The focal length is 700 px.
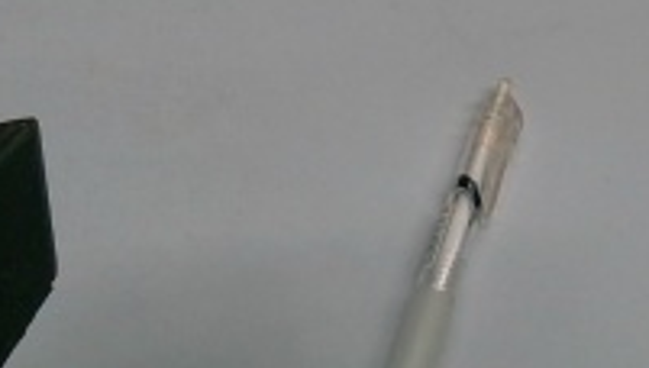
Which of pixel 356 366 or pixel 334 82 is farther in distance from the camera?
pixel 334 82

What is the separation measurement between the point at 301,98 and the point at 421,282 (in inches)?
3.06

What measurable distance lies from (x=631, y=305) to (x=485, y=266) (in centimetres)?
4.5

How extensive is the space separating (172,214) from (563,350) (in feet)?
0.387

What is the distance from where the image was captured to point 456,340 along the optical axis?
19.6 centimetres

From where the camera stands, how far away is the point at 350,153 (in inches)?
9.08

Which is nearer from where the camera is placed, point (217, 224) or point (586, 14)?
point (217, 224)

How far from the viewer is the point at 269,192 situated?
0.710ft

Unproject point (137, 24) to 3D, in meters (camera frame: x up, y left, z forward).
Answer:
(0.058, 0.068, 0.252)

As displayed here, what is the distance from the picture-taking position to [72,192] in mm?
207

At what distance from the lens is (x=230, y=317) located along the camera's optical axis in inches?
7.51

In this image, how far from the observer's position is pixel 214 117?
23.1cm

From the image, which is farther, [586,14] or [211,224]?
[586,14]

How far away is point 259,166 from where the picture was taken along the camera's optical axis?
0.222m

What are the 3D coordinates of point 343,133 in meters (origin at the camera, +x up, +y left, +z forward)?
(0.017, -0.007, 0.235)

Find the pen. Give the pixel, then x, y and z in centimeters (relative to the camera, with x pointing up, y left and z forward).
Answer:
[443,276], at (-2.7, -3.5, 20.6)

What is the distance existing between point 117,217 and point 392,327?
0.084 m

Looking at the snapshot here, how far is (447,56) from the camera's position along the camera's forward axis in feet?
0.871
